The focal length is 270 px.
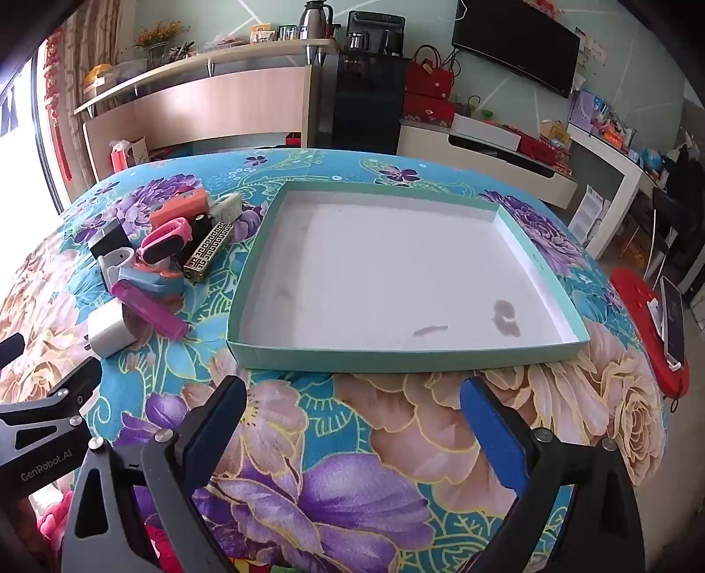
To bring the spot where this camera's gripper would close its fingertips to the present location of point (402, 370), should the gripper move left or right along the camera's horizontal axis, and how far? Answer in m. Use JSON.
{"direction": "right", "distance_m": 0.033}

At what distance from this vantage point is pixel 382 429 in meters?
0.15

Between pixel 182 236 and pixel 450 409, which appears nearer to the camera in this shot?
pixel 450 409

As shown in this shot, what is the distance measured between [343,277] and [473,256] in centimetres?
15.1

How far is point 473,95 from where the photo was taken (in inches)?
46.88

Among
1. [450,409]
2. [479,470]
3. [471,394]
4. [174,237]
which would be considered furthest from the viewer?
[174,237]

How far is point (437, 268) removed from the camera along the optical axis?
254 mm

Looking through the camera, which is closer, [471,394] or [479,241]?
[471,394]

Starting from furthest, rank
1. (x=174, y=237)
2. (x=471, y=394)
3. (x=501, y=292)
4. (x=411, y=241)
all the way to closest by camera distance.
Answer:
1. (x=411, y=241)
2. (x=501, y=292)
3. (x=174, y=237)
4. (x=471, y=394)

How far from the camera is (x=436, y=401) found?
166 millimetres

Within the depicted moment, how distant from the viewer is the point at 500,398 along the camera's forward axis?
0.547 feet

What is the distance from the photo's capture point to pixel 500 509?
0.11 m

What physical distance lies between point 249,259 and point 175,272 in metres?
0.07

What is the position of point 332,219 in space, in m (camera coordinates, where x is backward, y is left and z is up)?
(-0.297, 0.021, 0.095)

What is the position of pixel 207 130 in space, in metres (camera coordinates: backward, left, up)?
(-1.185, 0.848, 1.019)

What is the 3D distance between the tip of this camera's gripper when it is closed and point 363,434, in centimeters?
4.7

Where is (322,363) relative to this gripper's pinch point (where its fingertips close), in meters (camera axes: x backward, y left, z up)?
(-0.033, 0.019, 0.000)

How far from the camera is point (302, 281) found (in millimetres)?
228

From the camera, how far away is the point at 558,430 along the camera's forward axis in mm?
146

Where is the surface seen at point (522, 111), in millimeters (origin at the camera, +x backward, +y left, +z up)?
(-1219, -1175, 1317)

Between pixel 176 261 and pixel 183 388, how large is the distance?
0.12 m

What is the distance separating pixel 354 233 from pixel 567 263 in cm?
30.8

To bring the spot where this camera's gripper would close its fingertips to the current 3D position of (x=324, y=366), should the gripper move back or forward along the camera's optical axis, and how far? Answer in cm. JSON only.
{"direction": "forward", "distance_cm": 3.7}

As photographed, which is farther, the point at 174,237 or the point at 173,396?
the point at 174,237

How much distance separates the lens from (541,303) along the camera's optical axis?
0.24m

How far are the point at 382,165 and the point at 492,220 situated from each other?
0.684ft

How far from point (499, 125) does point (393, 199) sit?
5.208 ft
